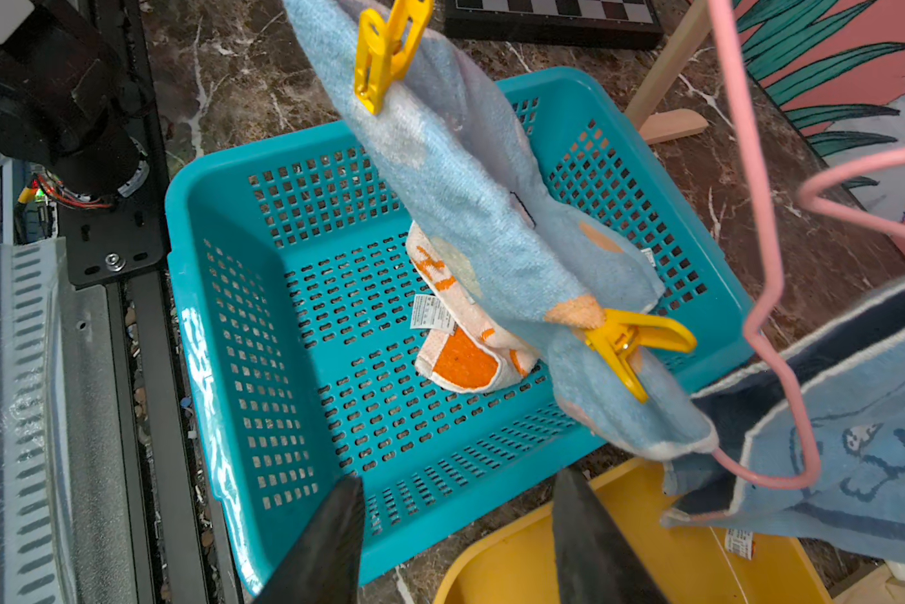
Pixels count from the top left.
Operator: You're trying to reach the white tag @ (432, 312). Move left or right?
a: left b: right
Robot: a
Operator: Please say distance from gripper finger tip until the orange-patterned towel @ (461, 363).
a: 26.3cm b: 11.1cm c: 17.1cm
Robot: a
Operator: How far in front of the end effector tip, along its axis, is the white tag @ (432, 312)?
a: 24.4cm b: 12.4cm c: 48.2cm
Robot: a
